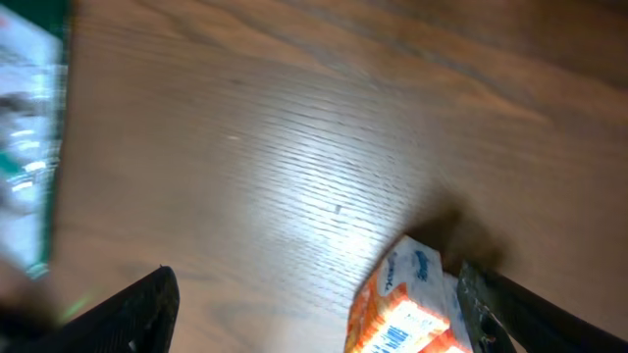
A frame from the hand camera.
Which is closer to the camera if you compare the spot at pixel (87, 151) and the spot at pixel (570, 166)?
[A] the spot at pixel (87, 151) [B] the spot at pixel (570, 166)
[B]
What is the direct line distance between the spot at pixel (434, 144) and the spot at pixel (490, 160)?
[A] 3 centimeters [B] 4 centimeters [C] 7 centimeters [D] 10 centimeters
[A]
need distance the spot at pixel (570, 166) to the spot at pixel (33, 211)
[A] 56 centimeters [B] 39 centimeters
[B]
How much distance separates the camera from the spot at pixel (434, 144)?
[A] 27 centimeters [B] 17 centimeters [C] 10 centimeters [D] 43 centimeters
[B]
Work out whether the spot at pixel (33, 211) or the spot at pixel (449, 164) is the more distant one.
[A] the spot at pixel (33, 211) [B] the spot at pixel (449, 164)
[A]
What distance is the spot at pixel (490, 160) from the camera at?
[A] 11 centimeters [B] 7 centimeters [C] 24 centimeters [D] 16 centimeters
[D]
Give me the range from the camera to the spot at pixel (441, 226).
[A] 18 centimeters [B] 12 centimeters [C] 44 centimeters [D] 28 centimeters
[A]
